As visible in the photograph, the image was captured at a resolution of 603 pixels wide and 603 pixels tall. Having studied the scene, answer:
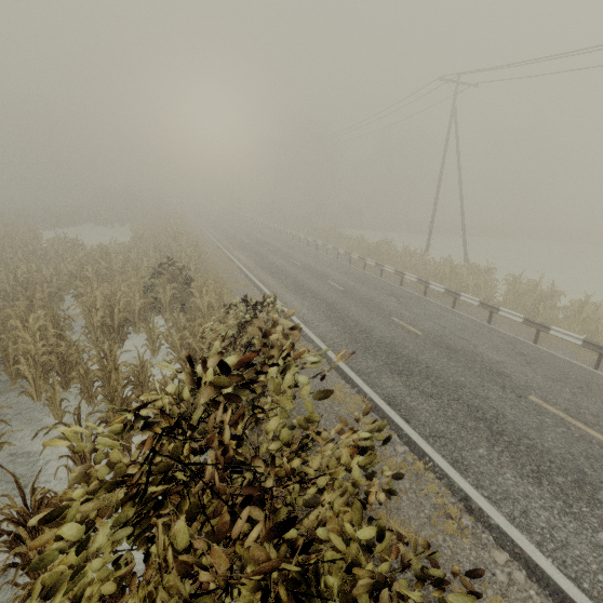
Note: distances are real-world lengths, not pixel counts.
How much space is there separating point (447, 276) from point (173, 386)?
16846 millimetres

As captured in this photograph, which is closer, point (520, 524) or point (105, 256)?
point (520, 524)

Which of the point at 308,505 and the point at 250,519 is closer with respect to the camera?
the point at 250,519

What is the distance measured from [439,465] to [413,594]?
14.9 feet

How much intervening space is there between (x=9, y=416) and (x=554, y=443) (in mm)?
11727

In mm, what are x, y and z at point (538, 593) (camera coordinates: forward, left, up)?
(4262, -3111, -3829)

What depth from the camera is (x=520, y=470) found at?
19.8ft

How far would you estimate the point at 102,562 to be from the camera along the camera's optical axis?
187 centimetres

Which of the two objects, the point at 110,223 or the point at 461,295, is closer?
the point at 461,295

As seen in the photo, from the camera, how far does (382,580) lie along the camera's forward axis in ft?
6.83

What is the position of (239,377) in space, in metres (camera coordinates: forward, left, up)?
(2.45, 0.43, -0.54)

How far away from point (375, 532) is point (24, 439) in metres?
8.06

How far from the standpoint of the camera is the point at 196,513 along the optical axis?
2.13m

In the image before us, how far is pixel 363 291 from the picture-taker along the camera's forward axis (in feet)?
55.8

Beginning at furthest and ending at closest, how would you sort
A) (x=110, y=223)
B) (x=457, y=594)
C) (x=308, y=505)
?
(x=110, y=223) > (x=308, y=505) > (x=457, y=594)

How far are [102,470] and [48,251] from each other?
68.3 feet

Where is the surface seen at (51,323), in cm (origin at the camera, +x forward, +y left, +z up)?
(894, 624, -57)

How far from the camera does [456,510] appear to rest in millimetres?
5358

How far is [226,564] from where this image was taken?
1.86 m

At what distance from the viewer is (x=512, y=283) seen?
51.3 ft

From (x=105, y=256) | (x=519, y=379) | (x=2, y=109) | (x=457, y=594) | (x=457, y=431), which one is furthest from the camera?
(x=2, y=109)
